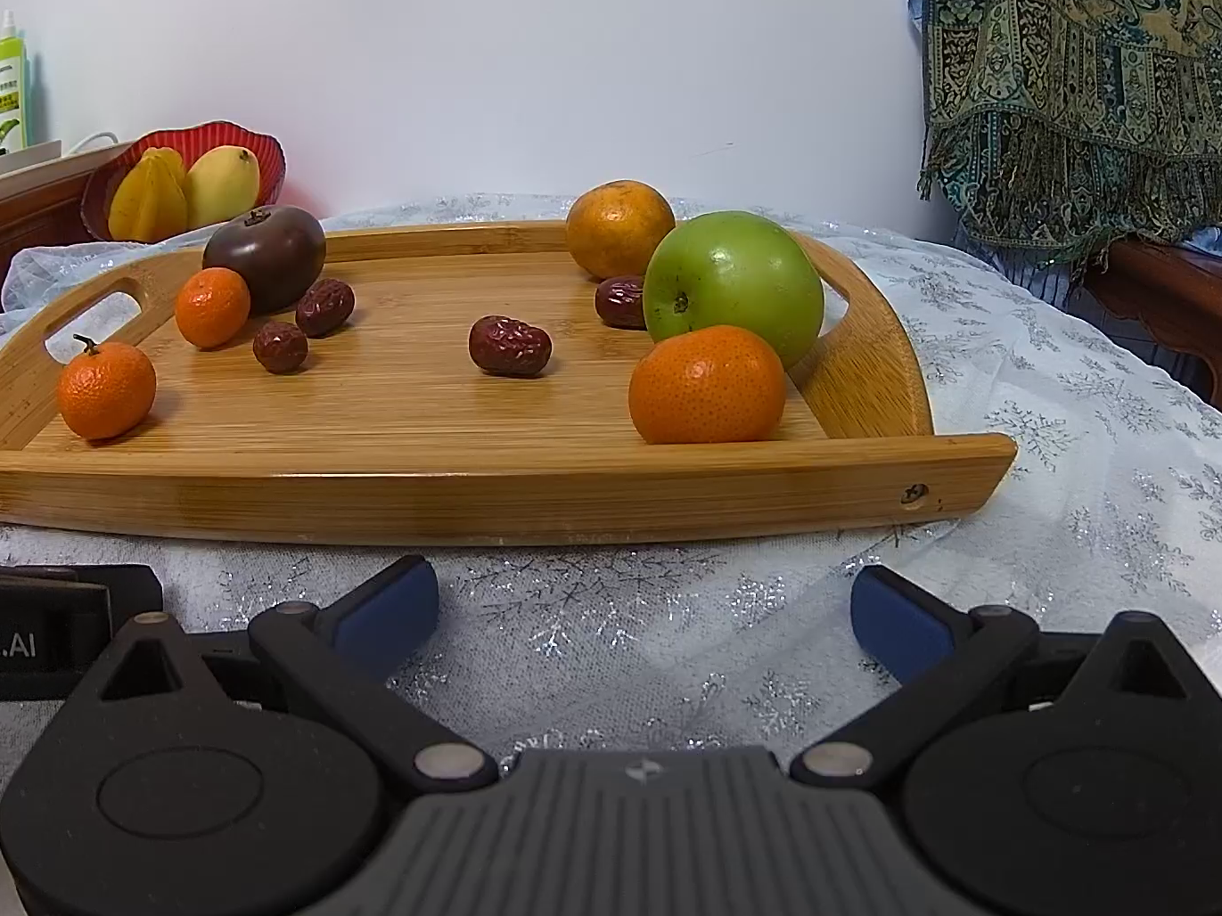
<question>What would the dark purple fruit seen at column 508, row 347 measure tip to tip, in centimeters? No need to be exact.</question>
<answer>It's about 3 cm long.</answer>
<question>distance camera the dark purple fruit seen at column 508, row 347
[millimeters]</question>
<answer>Depth: 219 mm.</answer>
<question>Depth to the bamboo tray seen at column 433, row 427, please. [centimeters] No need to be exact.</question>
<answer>Estimated at 20 cm.</answer>
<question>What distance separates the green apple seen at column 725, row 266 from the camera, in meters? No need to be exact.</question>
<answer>It's about 0.19 m away.</answer>
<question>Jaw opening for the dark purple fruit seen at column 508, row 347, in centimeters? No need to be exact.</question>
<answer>2 cm wide.</answer>
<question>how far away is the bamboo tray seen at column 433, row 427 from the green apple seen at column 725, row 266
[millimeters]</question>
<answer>~101 mm</answer>
